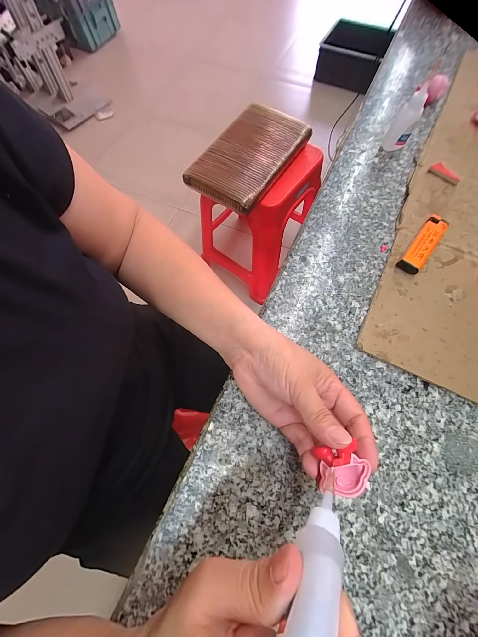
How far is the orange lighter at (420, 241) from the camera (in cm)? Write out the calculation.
Opposite edges: (440, 217), (403, 271)
Real size ≈ 7.6 cm
Size in pixels = √((440 - 403)² + (271 - 217)²) = 65 px
Focal length ≈ 250 px
Depth = focal length · real size / size in pixels = 250 · 7.6 / 65 = 29.2 cm
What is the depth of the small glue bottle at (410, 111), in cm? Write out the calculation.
Opposite edges: (440, 62), (381, 144)
Real size ≈ 12.9 cm
Size in pixels = √((440 - 381)² + (144 - 62)²) = 101 px
Depth = focal length · real size / size in pixels = 250 · 12.9 / 101 = 31.9 cm
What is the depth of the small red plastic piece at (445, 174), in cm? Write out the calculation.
Opposite edges: (431, 165), (459, 180)
Real size ≈ 4.2 cm
Size in pixels = √((459 - 431)² + (180 - 165)²) = 32 px
Depth = focal length · real size / size in pixels = 250 · 4.2 / 32 = 32.8 cm
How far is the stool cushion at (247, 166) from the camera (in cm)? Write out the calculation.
Opposite edges: (283, 112), (211, 199)
Real size ≈ 32.5 cm
Size in pixels = √((283 - 211)² + (199 - 112)²) = 113 px
Depth = focal length · real size / size in pixels = 250 · 32.5 / 113 = 71.9 cm
